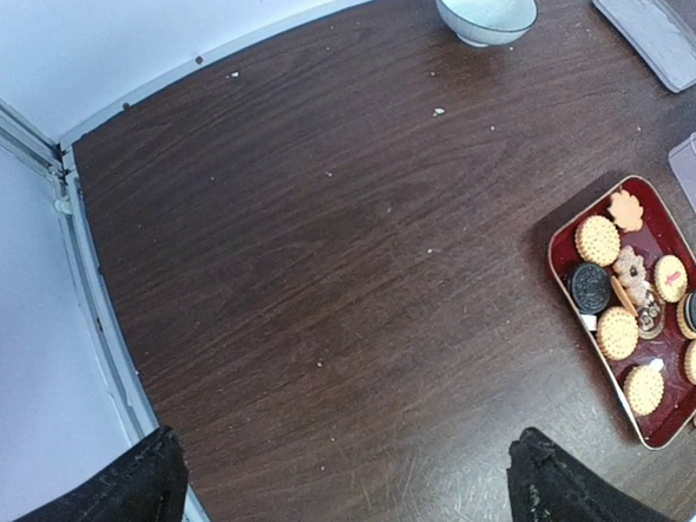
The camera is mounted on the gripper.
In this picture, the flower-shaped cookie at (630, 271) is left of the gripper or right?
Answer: Right
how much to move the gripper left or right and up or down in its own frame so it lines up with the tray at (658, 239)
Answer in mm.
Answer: Right: 326 millimetres, down: 36 millimetres
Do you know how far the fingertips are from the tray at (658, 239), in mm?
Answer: 406 millimetres
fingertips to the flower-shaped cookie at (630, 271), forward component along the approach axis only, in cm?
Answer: 21.4 centimetres
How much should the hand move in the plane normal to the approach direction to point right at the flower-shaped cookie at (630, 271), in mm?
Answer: Right: 272 millimetres, down: 60 millimetres
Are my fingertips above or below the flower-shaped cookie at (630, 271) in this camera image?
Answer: Below
